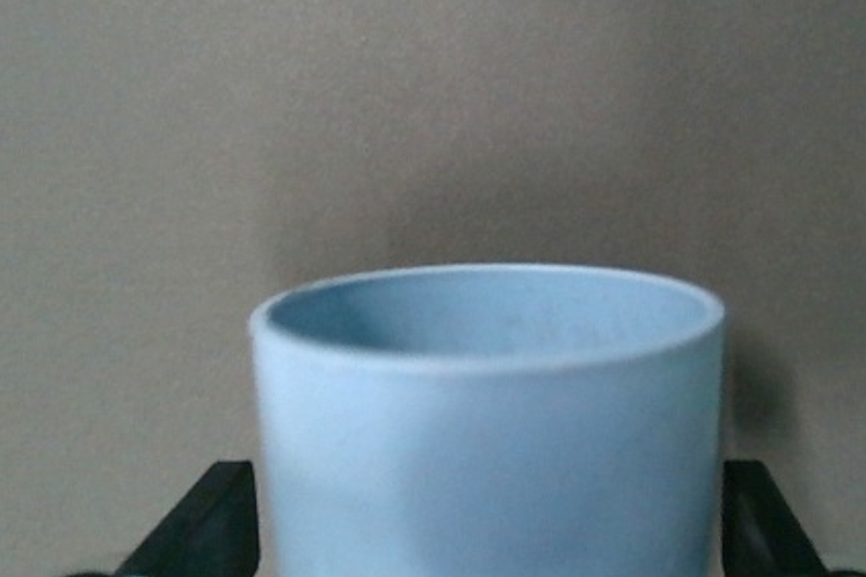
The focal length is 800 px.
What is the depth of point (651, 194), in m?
0.180
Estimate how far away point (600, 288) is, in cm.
16.9
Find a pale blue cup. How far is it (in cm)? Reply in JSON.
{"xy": [491, 432], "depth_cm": 11.0}
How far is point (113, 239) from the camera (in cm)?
19.2
